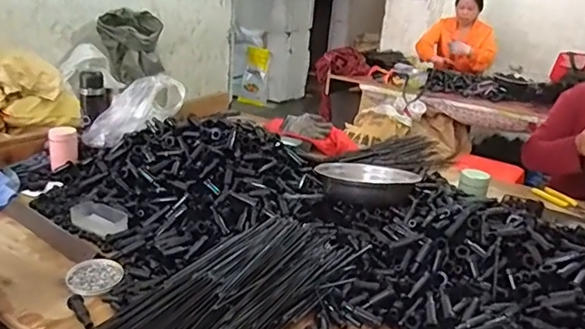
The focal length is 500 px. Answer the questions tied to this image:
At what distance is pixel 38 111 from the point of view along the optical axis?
2.19 meters

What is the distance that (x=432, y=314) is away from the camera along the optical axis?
0.76 meters

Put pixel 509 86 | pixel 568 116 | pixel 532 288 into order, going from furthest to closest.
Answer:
pixel 509 86
pixel 568 116
pixel 532 288

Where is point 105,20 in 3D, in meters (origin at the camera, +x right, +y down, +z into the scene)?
(-1.003, -0.772, 2.658)

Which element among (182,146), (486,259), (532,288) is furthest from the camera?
(182,146)

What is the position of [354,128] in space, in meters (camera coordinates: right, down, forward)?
(0.311, -0.182, 2.522)

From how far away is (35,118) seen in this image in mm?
2175

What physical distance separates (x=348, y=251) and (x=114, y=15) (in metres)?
2.27

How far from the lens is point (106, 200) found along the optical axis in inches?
40.23

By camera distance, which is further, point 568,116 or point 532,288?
point 568,116

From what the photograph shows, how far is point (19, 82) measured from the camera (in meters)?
2.08

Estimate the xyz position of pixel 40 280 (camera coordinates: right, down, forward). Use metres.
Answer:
(-0.415, 0.192, 0.813)

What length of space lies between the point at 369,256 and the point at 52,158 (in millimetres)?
807

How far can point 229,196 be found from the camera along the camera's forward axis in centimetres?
102.3

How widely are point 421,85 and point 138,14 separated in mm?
1556

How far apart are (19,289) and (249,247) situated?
1.237ft

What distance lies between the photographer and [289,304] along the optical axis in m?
0.76

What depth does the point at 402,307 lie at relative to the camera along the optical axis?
2.557ft

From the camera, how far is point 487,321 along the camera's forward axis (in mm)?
724

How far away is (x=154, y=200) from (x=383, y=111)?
1581mm

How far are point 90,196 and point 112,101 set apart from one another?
13.13 inches

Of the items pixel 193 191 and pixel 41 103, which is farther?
pixel 41 103
